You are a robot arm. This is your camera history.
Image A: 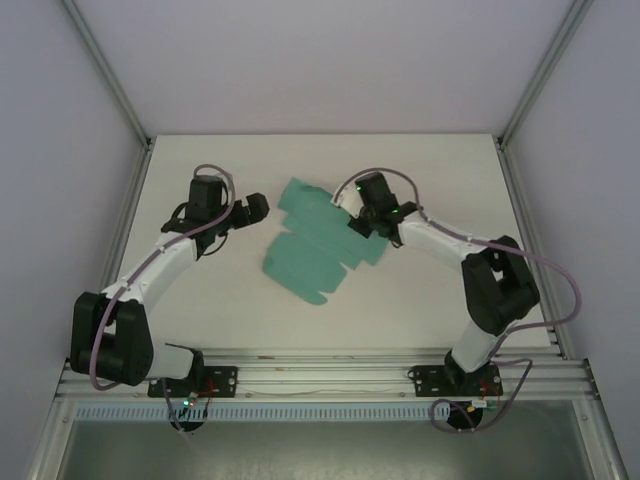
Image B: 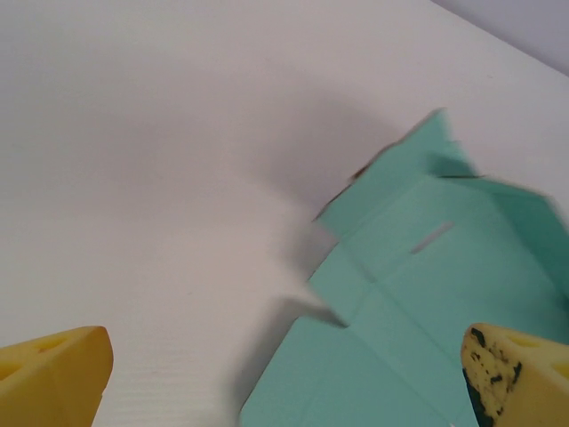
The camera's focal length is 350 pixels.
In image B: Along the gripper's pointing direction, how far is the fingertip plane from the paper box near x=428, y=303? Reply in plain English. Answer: Roughly 6.3 inches.
